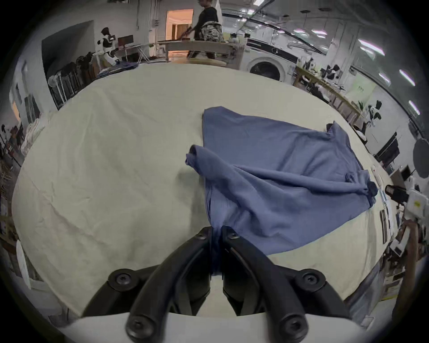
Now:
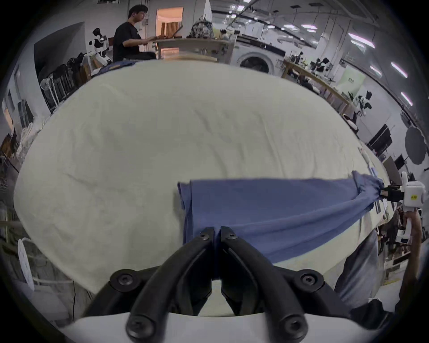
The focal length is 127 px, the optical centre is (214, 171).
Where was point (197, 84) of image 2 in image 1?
[199, 95]
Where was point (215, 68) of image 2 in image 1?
[222, 74]
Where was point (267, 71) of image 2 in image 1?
[277, 77]
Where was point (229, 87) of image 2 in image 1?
[237, 98]
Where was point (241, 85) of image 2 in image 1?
[251, 96]
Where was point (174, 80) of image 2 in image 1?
[173, 89]
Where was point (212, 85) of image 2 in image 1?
[217, 95]
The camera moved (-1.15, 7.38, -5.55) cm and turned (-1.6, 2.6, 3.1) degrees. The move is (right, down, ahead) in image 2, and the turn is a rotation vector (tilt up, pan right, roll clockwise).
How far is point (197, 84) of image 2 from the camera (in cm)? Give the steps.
Same point in image 1: (199, 95)
Lens distortion: too large to triangulate
Estimated depth ≈ 38.3 cm
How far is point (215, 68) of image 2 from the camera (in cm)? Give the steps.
Same point in image 1: (222, 74)
Lens distortion: too large to triangulate
Estimated depth ≈ 56.2 cm
